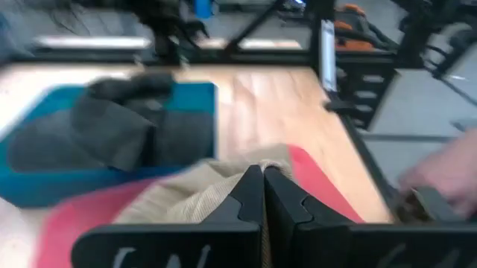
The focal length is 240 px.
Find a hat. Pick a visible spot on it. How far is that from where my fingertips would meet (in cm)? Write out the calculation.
Where the fingertips would meet: at (262, 178), depth ≈ 11.0 cm
Hat: at (118, 132), depth ≈ 25.4 cm
Ahead = object depth − fingertip depth = 25.4 − 11.0 = 14.4 cm
Right of the fingertips ≈ -14.0 cm
Down from the fingertips ≈ -2.3 cm
Total distance = √(ahead² + right² + down²) = √(14.4² + (-14.0)² + (-2.3)²) = 20.2 cm
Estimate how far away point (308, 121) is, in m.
0.436
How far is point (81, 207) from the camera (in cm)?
26.5
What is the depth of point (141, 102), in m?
0.302
